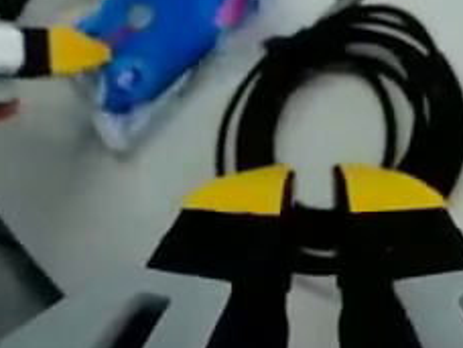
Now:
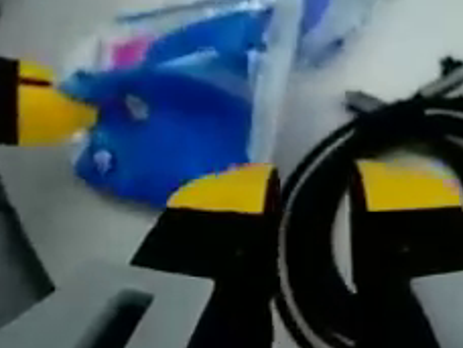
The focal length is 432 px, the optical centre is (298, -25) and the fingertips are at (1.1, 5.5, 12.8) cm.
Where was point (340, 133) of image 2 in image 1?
[259, 67]
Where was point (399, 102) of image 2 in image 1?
[303, 30]
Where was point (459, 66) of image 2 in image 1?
out of view
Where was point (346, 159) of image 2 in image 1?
[268, 86]
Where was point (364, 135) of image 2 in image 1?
[280, 66]
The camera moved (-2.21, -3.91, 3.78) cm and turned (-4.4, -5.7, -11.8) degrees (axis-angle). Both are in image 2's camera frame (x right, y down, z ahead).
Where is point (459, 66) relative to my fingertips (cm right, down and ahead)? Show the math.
Same point in image 1: out of view, so can't triangulate
Depth: about 17.0 cm
Right of the camera: about 6.8 cm
Down from the camera: about 3.8 cm
Offset = (right, down, depth) - fingertips = (6.8, 3.8, 17.0) - (1.1, 5.5, 12.8) = (5.7, -1.7, 4.2) cm
Between the fingers? no
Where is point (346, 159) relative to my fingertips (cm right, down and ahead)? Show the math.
Same point in image 1: (268, 86)
Lens distortion: too large to triangulate
Depth: about 16.1 cm
Right of the camera: about 1.9 cm
Down from the camera: about 7.4 cm
Offset = (right, down, depth) - fingertips = (1.9, 7.4, 16.1) - (1.1, 5.5, 12.8) = (0.8, 1.9, 3.3) cm
Between the fingers? no
